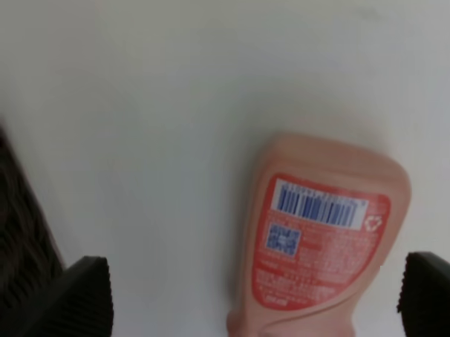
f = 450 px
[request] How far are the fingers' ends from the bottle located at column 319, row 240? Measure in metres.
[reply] ~0.045 metres
